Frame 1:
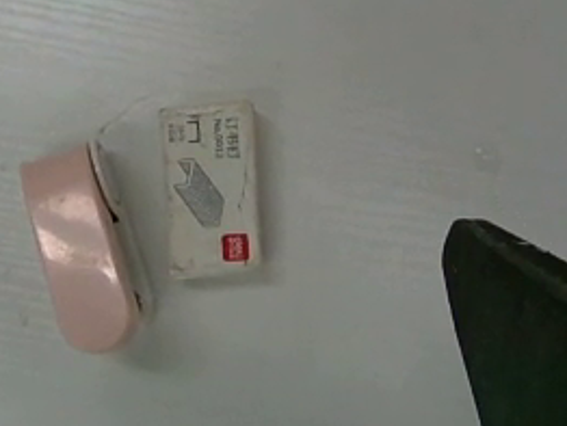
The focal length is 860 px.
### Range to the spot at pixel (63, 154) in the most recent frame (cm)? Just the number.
25.7

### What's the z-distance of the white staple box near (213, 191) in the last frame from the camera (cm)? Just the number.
27.0

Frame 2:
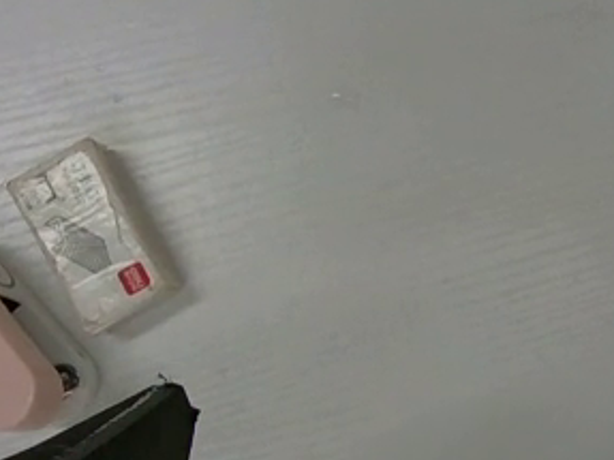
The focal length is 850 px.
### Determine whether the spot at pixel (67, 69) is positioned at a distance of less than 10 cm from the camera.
no

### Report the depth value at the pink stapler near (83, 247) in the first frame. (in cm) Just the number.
24.8

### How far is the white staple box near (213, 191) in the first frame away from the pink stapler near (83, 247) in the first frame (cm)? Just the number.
4.5

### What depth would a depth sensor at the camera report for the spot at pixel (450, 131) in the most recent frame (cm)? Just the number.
27.9

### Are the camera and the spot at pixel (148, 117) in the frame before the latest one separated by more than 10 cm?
yes

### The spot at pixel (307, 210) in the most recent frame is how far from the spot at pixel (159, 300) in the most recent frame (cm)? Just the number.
5.6

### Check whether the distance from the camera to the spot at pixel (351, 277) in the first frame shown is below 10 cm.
no

